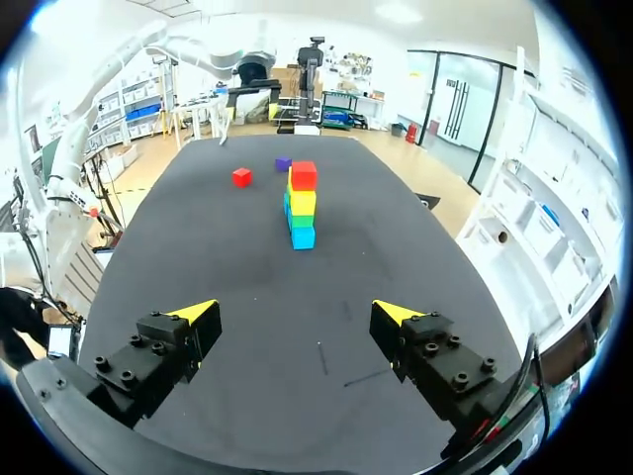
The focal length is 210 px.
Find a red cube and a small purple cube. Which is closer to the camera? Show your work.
Red cube: pixel (304, 178), depth ~ 26.1 cm
Small purple cube: pixel (282, 163), depth ~ 49.8 cm
Compare the depths: 26.1 < 49.8
Answer: red cube
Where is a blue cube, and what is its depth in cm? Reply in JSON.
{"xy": [304, 237], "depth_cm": 30.5}
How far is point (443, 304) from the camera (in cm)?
24.7
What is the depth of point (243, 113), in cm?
350.5
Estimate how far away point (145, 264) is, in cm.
26.1
